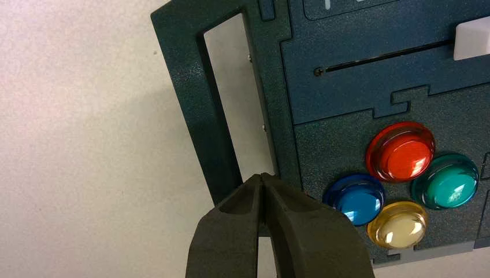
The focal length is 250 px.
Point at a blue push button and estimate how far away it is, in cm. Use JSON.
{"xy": [355, 198], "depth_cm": 12.2}
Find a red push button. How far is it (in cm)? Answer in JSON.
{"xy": [400, 152], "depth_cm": 11.0}
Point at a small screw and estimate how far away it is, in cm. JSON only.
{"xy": [318, 70], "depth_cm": 10.2}
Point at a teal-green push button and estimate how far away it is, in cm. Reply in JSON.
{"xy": [445, 181], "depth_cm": 11.8}
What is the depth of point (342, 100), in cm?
10.7
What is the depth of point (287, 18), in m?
0.093
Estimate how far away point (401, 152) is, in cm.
11.0
